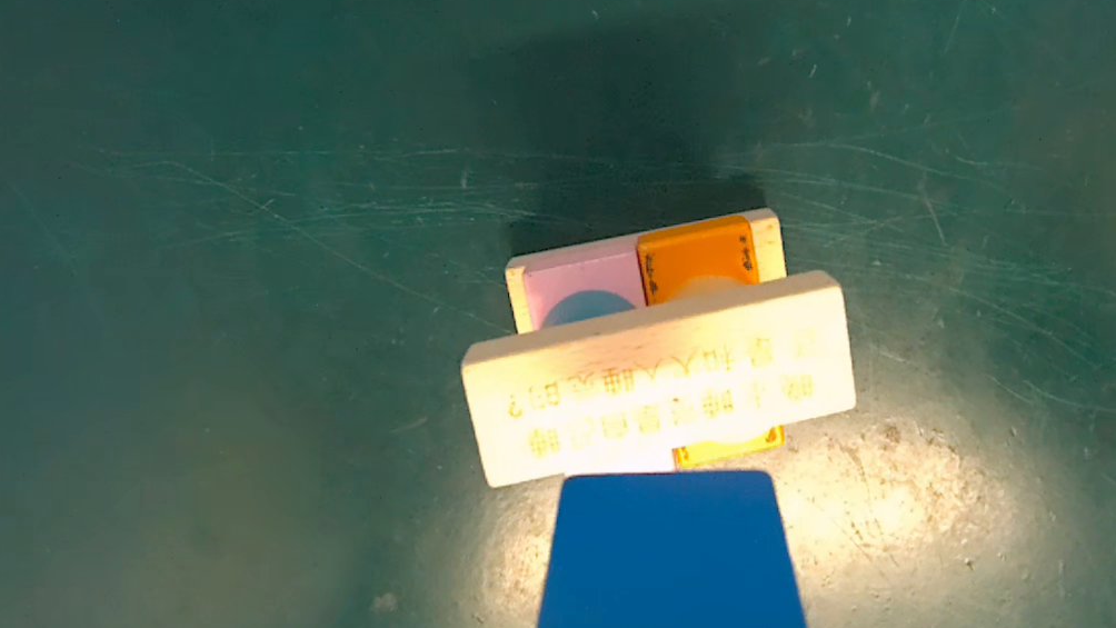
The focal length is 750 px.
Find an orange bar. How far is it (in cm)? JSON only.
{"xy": [694, 252], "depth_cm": 19.2}
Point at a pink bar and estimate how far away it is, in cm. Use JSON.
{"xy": [583, 278], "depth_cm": 19.5}
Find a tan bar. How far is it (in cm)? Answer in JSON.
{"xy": [658, 386], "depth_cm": 14.7}
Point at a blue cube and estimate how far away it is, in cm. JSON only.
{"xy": [669, 595], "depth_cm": 8.9}
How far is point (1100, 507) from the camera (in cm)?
24.1
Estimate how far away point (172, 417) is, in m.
0.225
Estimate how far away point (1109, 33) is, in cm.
21.2
